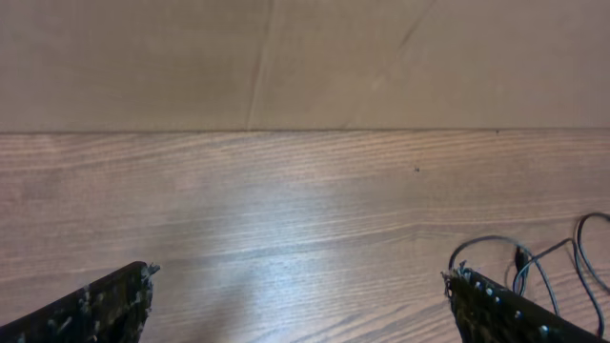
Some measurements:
Does point (109, 326) or point (75, 96) sit farther from the camera? Point (75, 96)
Does point (494, 13) or point (486, 292) sit farther from the camera? Point (494, 13)
Does point (398, 119) or point (343, 14) sit farther from the camera? Point (398, 119)
